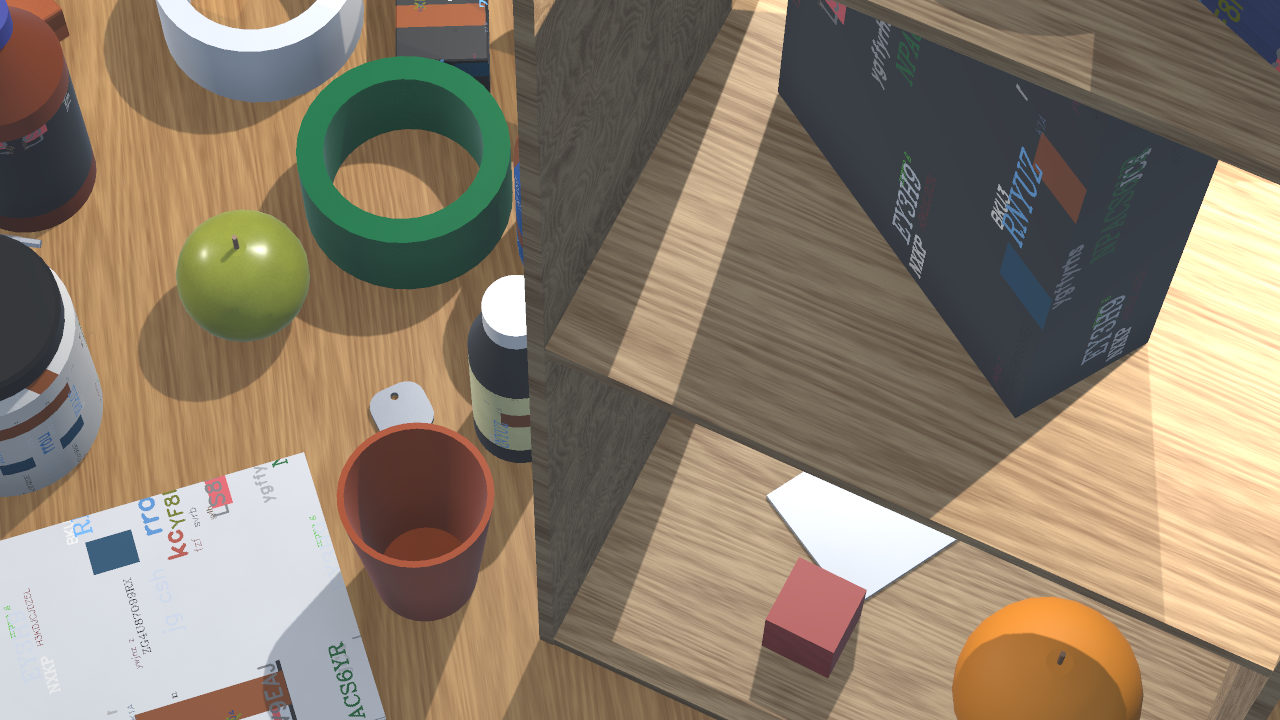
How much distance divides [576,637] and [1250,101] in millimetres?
638

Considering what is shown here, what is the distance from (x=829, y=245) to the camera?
1104mm

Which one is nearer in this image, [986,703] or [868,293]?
[868,293]

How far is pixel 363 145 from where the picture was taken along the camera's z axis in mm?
1476

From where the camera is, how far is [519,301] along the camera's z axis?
4.282ft

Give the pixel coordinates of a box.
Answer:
(997, 196)

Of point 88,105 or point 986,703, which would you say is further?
point 88,105

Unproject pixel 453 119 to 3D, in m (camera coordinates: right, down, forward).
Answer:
(-0.091, -0.117, 1.458)

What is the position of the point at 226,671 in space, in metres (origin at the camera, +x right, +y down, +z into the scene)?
(-0.185, 0.139, 1.339)

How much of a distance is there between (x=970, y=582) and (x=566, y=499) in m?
0.227

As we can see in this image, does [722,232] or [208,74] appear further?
[208,74]

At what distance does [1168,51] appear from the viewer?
0.787 meters

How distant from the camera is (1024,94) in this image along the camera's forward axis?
927 mm

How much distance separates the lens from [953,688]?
1312 millimetres

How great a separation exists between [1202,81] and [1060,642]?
0.536m

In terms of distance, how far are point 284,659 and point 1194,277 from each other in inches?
18.35

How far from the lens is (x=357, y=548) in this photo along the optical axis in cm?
129.3

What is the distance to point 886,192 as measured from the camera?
1.079 m
